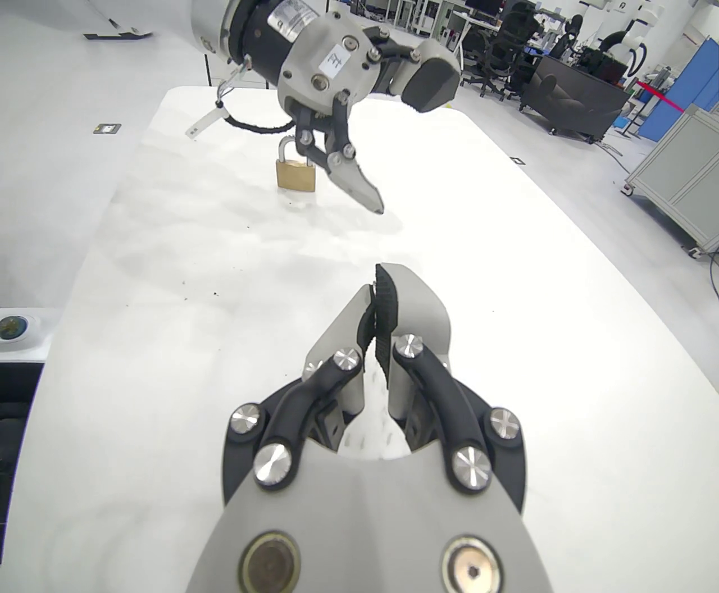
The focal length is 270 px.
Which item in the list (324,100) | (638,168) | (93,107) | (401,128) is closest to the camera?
(324,100)

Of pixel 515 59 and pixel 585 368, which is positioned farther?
pixel 515 59

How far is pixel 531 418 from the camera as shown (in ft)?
0.666

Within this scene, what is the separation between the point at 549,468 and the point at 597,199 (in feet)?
9.215

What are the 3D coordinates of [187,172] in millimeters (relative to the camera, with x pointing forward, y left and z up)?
(322, 219, 141)

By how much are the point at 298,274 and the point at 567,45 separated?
4902 millimetres

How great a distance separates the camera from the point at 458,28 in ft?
13.471

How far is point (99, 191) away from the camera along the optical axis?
114.4 cm

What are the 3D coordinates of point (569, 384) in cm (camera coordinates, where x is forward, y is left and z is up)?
(22.5, -18.4, -8.9)

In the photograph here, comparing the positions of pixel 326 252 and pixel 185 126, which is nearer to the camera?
pixel 326 252

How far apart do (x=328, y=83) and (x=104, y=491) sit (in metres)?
0.293

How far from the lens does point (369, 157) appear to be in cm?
40.6

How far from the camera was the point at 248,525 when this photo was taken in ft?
0.159

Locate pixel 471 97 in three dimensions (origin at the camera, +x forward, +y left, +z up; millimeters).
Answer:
(3374, -1457, 2467)

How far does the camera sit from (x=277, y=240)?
275mm

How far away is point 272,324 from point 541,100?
4348 millimetres

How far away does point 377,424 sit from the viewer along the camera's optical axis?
7.22 inches

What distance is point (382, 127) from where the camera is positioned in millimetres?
479

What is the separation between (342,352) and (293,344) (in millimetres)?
131

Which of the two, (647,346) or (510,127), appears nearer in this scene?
(647,346)

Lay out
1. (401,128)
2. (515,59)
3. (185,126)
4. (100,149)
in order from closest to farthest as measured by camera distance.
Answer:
(185,126) → (401,128) → (100,149) → (515,59)

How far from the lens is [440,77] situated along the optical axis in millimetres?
202

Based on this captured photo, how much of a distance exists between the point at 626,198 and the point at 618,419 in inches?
123.06
